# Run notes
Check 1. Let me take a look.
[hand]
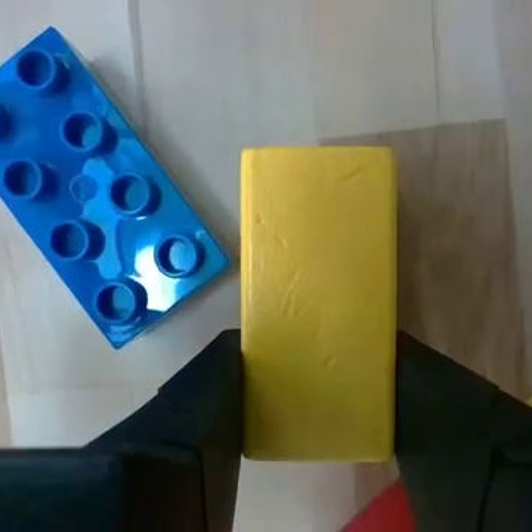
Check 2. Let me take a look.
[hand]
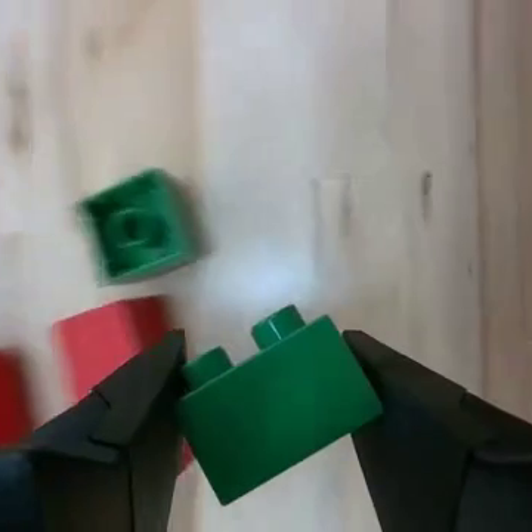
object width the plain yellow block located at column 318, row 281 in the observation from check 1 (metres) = 0.03
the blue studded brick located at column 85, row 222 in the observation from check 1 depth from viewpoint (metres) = 0.10
